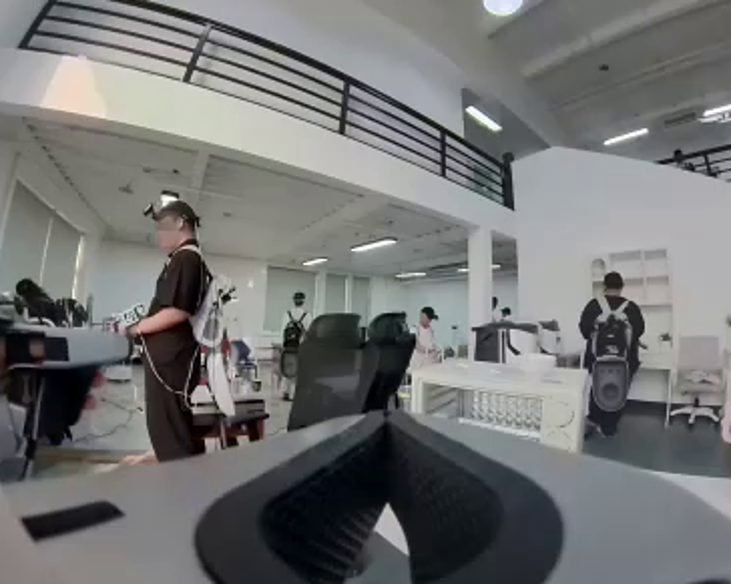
The balcony railing located at (244,71) lies at roughly 2.40 m from the camera.
Between the surface at (627,183) and the surface at (438,500), the lens is nearest to the surface at (438,500).
As the crow flies, the surface at (286,195) to the balcony railing located at (244,71) is 1.50 m.
Looking through the camera, the surface at (248,285) is about 5.61 m away.
The surface at (241,157) lies at roughly 2.41 m from the camera.
